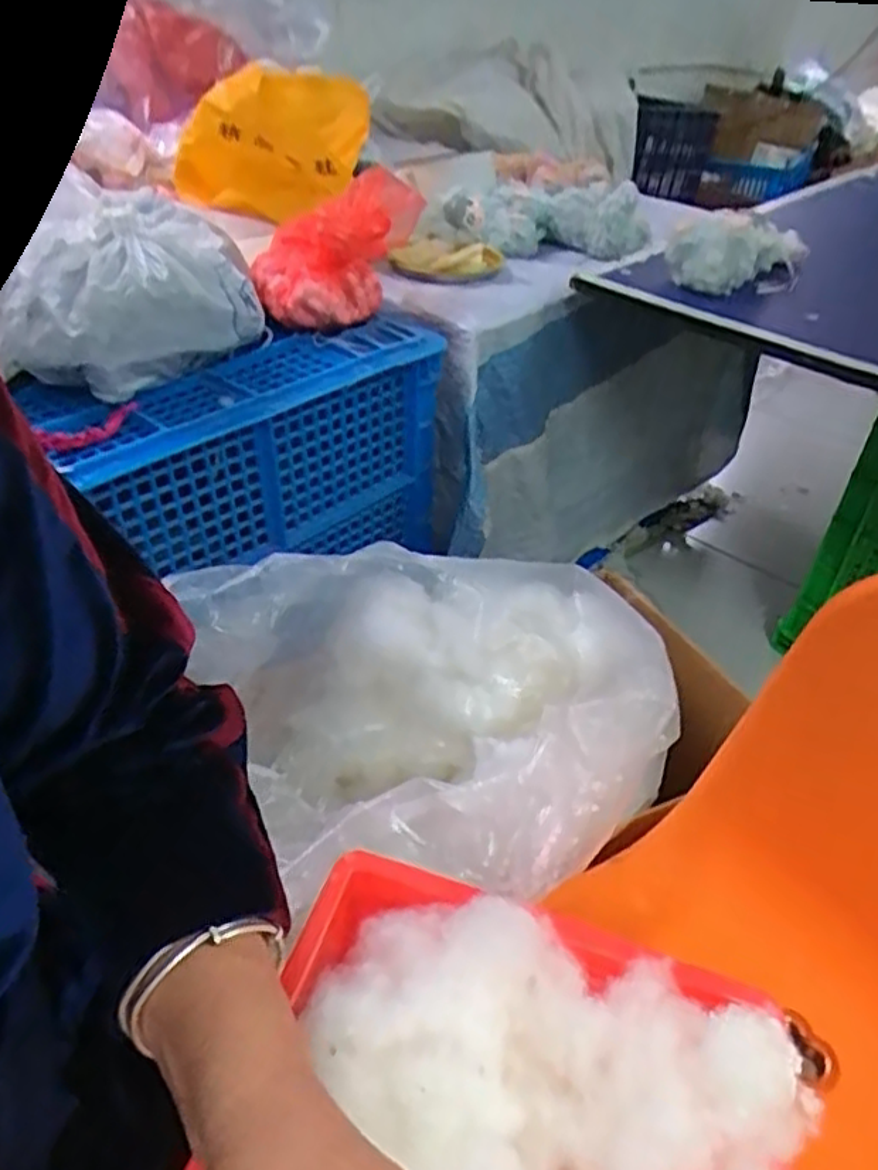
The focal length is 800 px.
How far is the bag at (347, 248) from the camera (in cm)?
79.5
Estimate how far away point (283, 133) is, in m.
0.842
